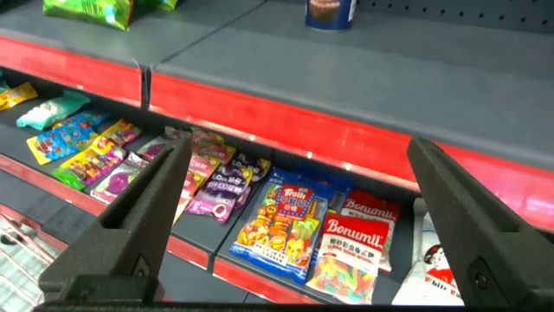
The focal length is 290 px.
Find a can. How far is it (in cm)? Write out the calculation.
Location: (327, 21)
Edges: (305, 16), (353, 16)
Span in the image = 353 - 305 = 48 px
Real span: about 6.2 cm
Distance from the camera = focal length * real span / span in the image = 290 * 6.2 / 48 = 37.5 cm
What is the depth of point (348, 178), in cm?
71.6
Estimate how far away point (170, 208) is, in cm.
10.3
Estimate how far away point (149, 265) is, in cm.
8.5
